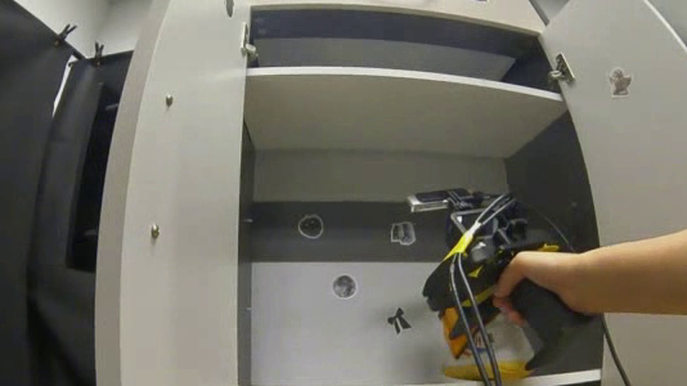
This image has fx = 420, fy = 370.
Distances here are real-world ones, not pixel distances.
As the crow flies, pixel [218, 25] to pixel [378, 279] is 0.473 metres.
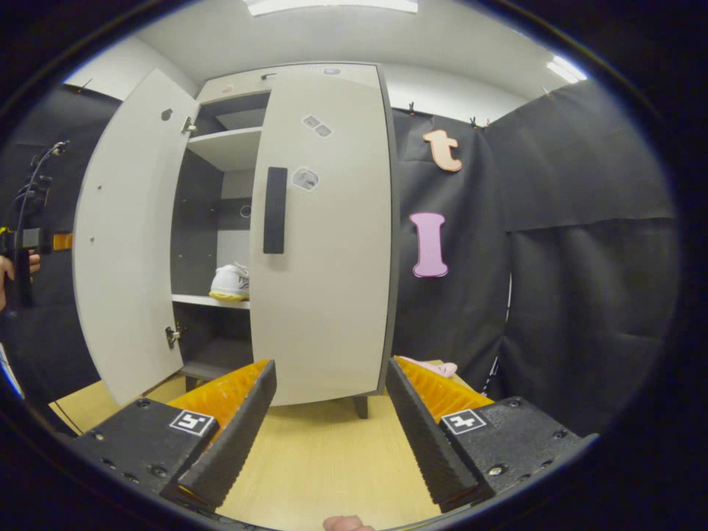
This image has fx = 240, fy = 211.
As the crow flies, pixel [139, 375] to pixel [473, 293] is 1.241 metres.
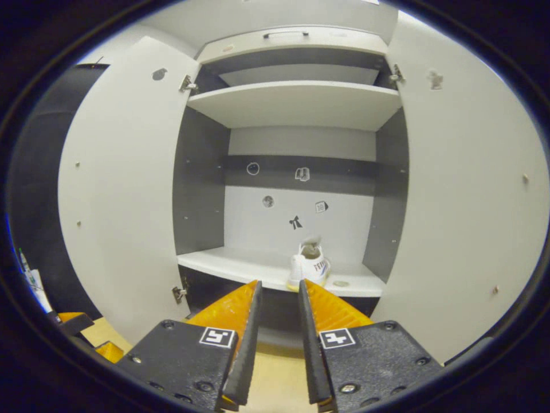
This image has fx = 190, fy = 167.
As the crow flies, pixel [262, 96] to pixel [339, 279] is 0.520 metres.
